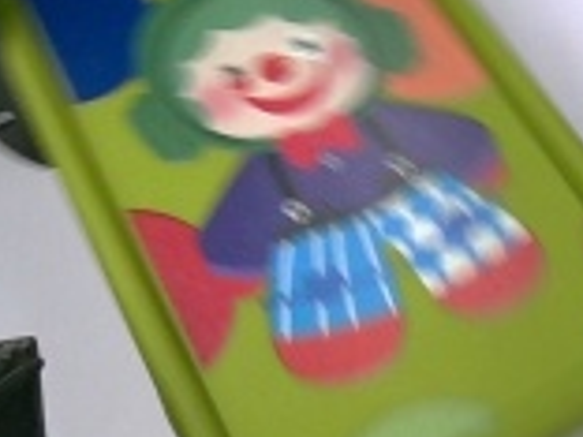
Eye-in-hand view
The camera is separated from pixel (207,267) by 11.9 cm.
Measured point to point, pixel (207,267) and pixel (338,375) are 2.5 cm apart.
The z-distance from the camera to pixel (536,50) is 26.8 cm.
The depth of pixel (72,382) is 22.0 cm.
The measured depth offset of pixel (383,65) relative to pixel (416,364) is 2.7 cm.
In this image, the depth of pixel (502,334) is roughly 11.1 cm.
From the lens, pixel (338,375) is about 10.9 cm away.
